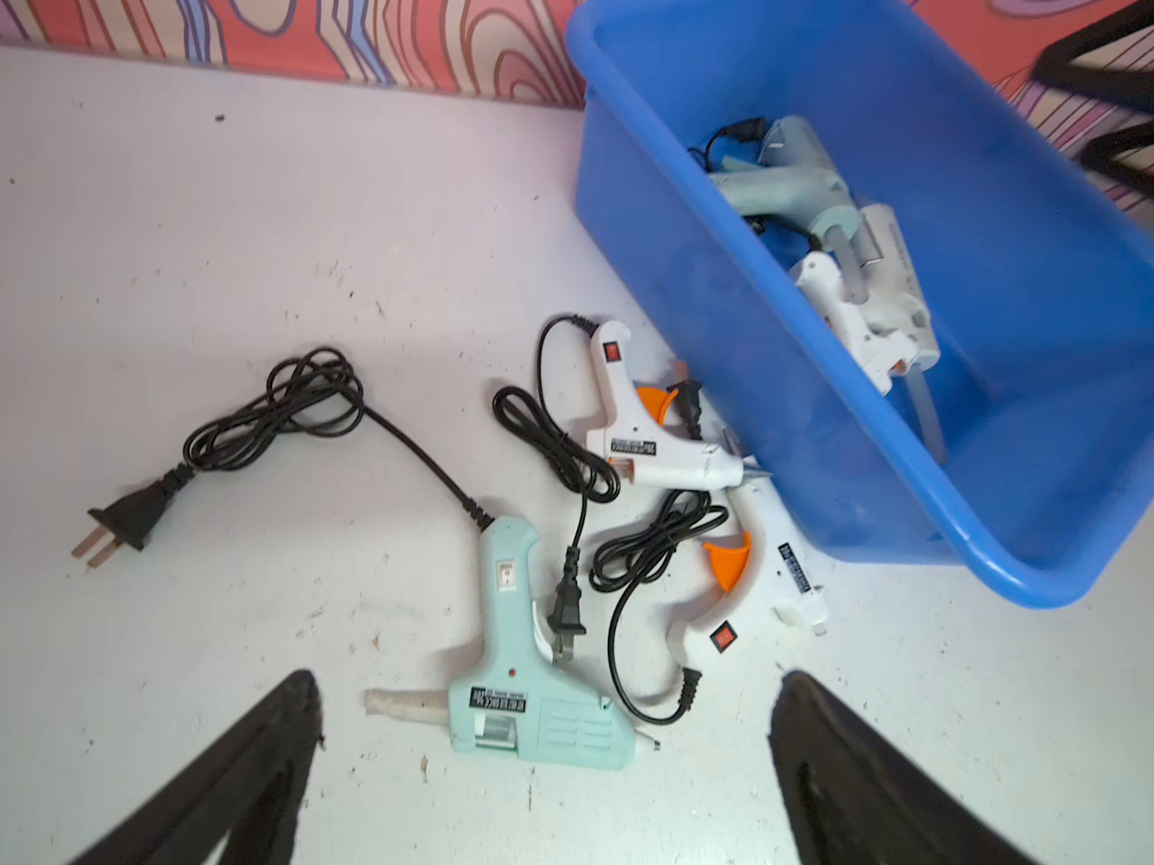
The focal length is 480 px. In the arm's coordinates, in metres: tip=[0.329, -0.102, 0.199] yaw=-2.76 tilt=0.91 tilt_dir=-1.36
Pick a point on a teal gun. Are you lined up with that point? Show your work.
Teal gun: pixel (516, 707)
Going straight down, the gripper lands at: (477, 675)
Error right in the picture ≈ 0.020 m
Error up in the picture ≈ -0.014 m
Picture right, in the arm's axes = (cos(yaw), sin(yaw)) = (cos(-2.76), sin(-2.76)) = (-0.928, -0.372)
Picture up, in the arm's axes = (-sin(yaw), cos(yaw)) = (0.372, -0.928)
Move = error right * picture right + error up * picture up = 0.020 * (-0.928, -0.372) + (-0.014) * (0.372, -0.928) = (-0.024, 0.006) m
Target = tip + move = (0.329, -0.102) + (-0.024, 0.006) = (0.305, -0.096) m
Distance to move = sqrt((-0.024)^2 + 0.006^2) = 0.025 m
Lined up (within 0.02 m)? 0.025 >= 0.02, so no
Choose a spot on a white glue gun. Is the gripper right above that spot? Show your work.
White glue gun: pixel (669, 460)
Going straight down, the gripper lands at: (477, 675)
Error right in the picture ≈ 0.115 m
Error up in the picture ≈ 0.114 m
Picture right, in the arm's axes = (cos(yaw), sin(yaw)) = (cos(-2.76), sin(-2.76)) = (-0.928, -0.372)
Picture up, in the arm's axes = (-sin(yaw), cos(yaw)) = (0.372, -0.928)
Move = error right * picture right + error up * picture up = 0.115 * (-0.928, -0.372) + 0.114 * (0.372, -0.928) = (-0.064, -0.149) m
Target = tip + move = (0.329, -0.102) + (-0.064, -0.149) = (0.265, -0.251) m
Distance to move = sqrt((-0.064)^2 + (-0.149)^2) = 0.162 m
Lined up (within 0.02 m)? 0.162 >= 0.02, so no
